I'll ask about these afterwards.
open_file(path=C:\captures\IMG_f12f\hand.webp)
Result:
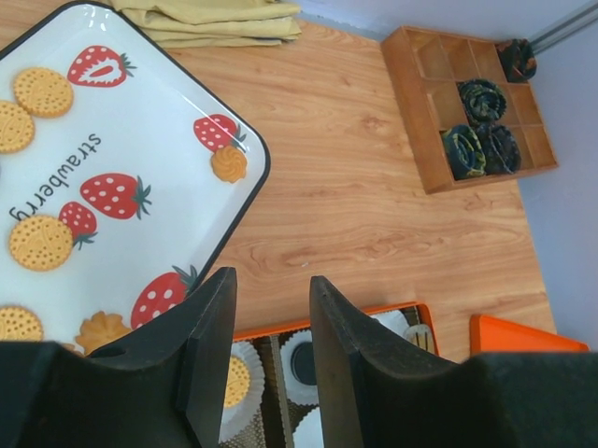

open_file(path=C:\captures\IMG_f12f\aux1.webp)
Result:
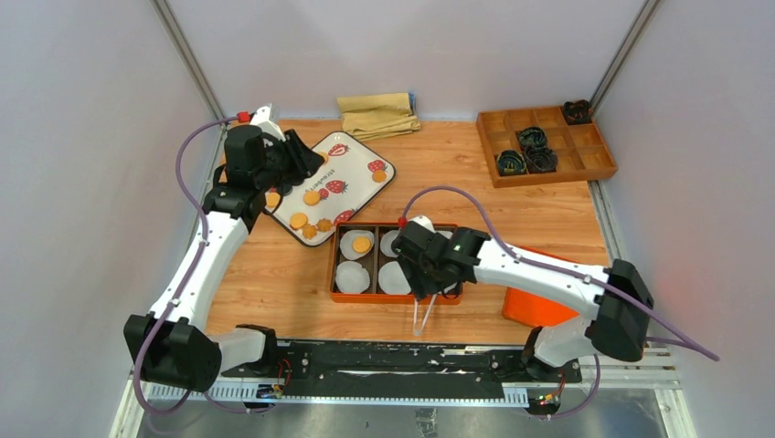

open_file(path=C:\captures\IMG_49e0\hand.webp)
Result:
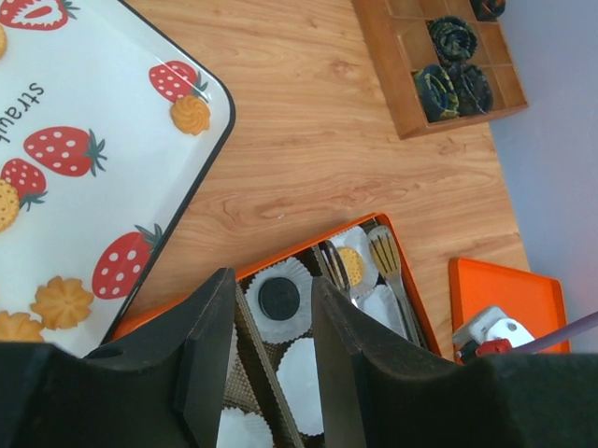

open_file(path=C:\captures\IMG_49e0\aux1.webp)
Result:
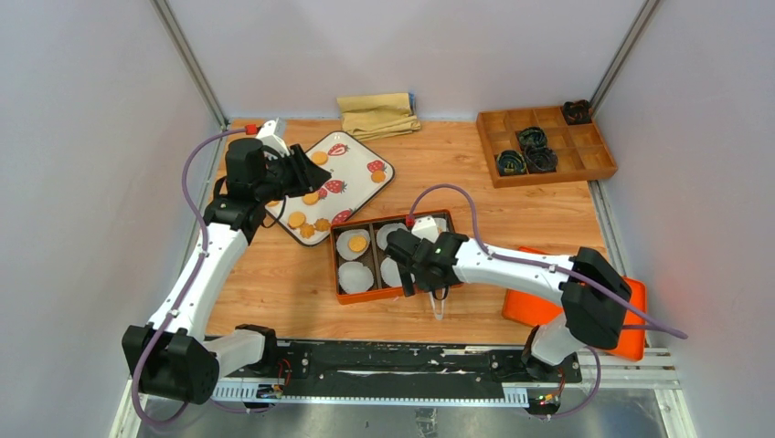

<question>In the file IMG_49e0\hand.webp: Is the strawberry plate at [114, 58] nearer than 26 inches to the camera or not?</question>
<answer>Yes</answer>
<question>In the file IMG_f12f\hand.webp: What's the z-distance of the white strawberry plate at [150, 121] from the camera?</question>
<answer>16.3 inches</answer>
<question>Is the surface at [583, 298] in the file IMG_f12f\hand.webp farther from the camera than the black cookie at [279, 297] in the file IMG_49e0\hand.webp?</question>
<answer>Yes</answer>
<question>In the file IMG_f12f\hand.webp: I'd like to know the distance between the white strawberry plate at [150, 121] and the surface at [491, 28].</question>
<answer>25.5 inches</answer>
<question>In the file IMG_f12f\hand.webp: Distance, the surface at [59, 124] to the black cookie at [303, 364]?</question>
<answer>13.5 inches</answer>
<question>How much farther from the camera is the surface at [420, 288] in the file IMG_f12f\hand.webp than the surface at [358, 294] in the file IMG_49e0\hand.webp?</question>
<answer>3.8 inches</answer>
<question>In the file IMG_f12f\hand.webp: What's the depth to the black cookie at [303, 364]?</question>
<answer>17.0 inches</answer>
